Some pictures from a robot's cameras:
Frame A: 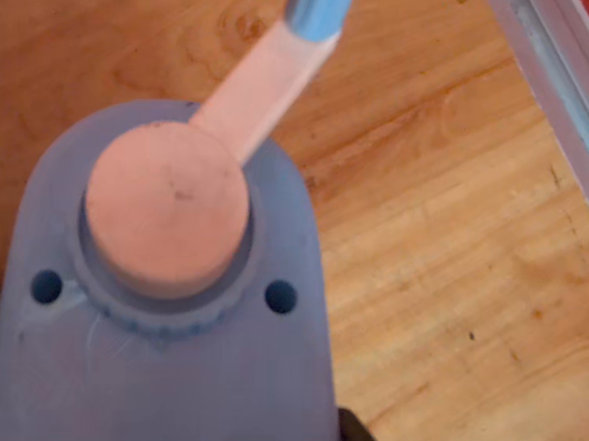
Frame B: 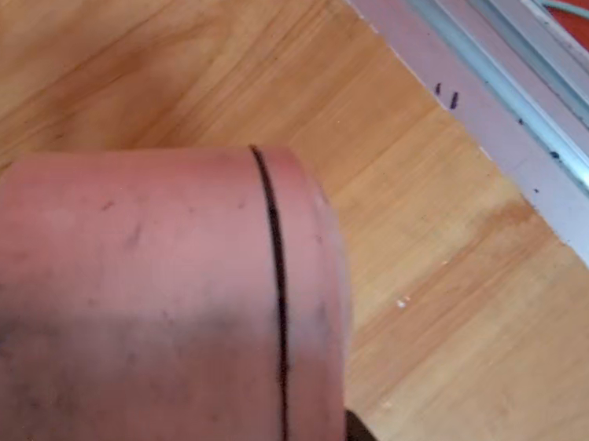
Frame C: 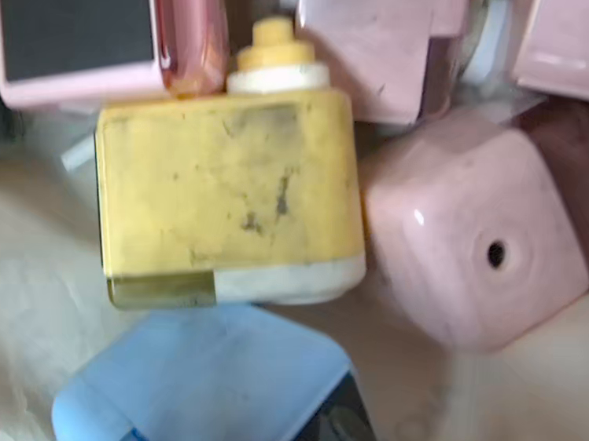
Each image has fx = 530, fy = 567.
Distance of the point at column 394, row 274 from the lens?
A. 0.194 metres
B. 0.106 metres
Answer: A
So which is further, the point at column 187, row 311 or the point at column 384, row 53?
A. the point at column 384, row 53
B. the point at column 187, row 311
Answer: A
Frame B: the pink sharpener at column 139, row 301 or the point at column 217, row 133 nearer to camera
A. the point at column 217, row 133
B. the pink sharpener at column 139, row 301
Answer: B
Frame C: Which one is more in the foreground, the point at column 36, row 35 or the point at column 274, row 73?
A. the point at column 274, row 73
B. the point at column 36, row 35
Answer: B
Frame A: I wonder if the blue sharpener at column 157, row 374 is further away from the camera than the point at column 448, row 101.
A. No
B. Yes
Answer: A
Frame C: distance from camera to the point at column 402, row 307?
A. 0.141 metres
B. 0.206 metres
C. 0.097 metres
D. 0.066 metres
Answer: B
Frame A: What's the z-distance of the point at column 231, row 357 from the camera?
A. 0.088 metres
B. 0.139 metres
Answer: A
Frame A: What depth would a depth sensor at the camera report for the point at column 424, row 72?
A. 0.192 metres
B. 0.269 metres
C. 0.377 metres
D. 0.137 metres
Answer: A
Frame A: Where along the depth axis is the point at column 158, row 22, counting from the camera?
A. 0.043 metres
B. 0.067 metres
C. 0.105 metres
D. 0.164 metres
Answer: D
